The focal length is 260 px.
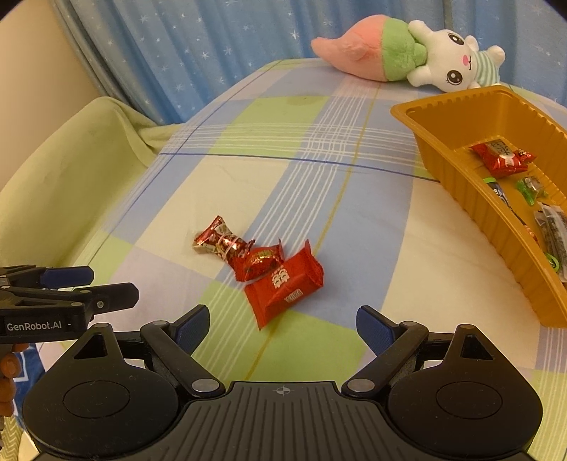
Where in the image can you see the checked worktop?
(319, 170)

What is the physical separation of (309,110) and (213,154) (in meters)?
0.162

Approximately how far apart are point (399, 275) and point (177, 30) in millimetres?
1045

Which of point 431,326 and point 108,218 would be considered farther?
point 108,218

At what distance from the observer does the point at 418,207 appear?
0.753ft

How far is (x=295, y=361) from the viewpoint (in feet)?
0.598

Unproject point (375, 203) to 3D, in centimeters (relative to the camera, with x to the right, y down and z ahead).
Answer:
(9.1, -4.2, 24.6)

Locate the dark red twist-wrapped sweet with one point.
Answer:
[221,243]

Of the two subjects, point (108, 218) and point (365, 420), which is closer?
point (365, 420)

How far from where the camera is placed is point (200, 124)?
1.482 feet

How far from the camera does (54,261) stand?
872 mm

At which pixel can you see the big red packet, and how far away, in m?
(285,288), 0.190 m

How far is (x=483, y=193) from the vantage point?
0.470ft

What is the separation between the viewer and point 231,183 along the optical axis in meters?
0.321

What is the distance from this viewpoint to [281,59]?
0.647 m

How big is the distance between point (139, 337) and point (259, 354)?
0.127m

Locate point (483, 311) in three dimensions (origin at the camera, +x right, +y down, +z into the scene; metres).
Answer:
(0.156, 0.051, 0.158)

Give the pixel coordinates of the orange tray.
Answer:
(457, 177)

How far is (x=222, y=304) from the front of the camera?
0.227 m

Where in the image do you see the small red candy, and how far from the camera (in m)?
[262, 262], 0.218 m

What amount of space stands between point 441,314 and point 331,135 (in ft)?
0.837

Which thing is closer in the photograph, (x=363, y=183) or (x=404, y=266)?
(x=404, y=266)
